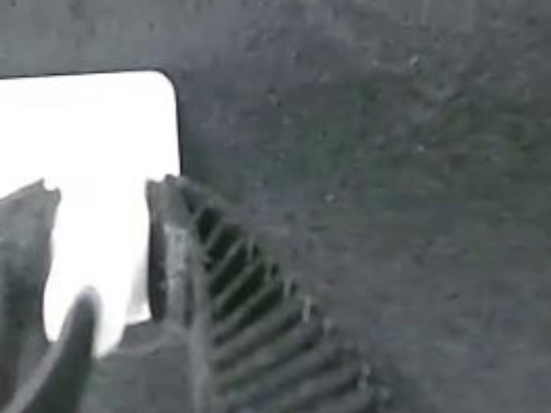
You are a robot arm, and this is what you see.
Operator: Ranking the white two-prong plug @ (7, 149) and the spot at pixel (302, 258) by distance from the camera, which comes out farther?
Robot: spot at pixel (302, 258)
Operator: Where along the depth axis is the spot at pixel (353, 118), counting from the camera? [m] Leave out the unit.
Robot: 0.146
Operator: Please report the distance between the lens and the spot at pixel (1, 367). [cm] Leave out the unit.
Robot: 9.7
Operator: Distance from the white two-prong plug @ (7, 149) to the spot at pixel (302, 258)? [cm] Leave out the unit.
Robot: 5.1
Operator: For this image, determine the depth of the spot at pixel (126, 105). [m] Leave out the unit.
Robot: 0.138
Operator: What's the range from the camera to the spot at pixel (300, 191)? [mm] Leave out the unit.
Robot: 151
